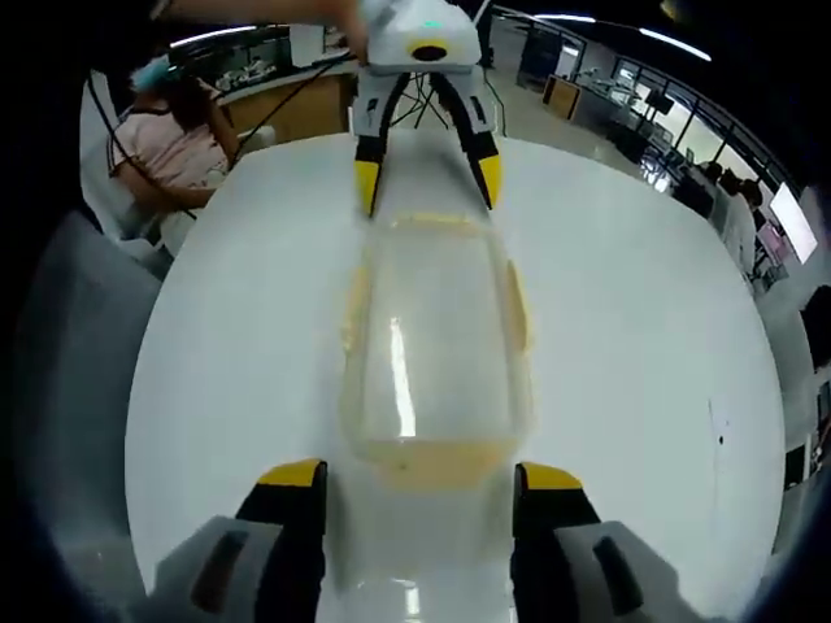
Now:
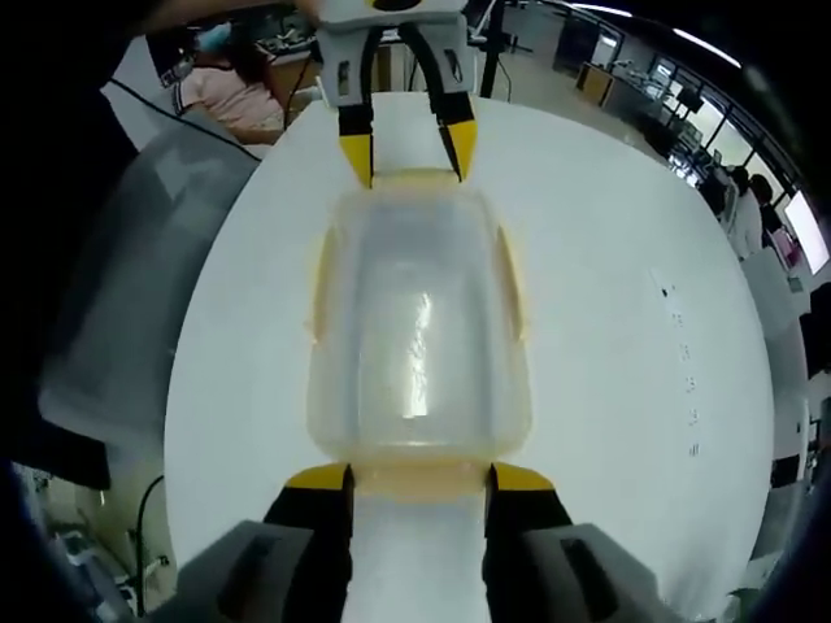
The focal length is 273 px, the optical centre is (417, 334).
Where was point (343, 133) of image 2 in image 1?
moved
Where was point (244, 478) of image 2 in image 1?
out of view
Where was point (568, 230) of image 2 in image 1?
[641, 412]
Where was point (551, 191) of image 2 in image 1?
[616, 330]
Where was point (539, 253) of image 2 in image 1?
[607, 485]
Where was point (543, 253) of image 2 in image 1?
[611, 482]
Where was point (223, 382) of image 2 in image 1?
out of view
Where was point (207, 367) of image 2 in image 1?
out of view
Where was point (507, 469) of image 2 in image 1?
on the gripper
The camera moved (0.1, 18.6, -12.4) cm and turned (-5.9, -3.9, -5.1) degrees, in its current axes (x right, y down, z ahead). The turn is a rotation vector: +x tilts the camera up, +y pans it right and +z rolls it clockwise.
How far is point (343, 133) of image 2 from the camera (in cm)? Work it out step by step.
Match in image 1: it moved, so can't triangulate
Estimated depth ≈ 14.1 cm
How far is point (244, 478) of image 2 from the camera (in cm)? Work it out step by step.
Match in image 1: out of view, so can't triangulate
Estimated depth ≈ 17.3 cm
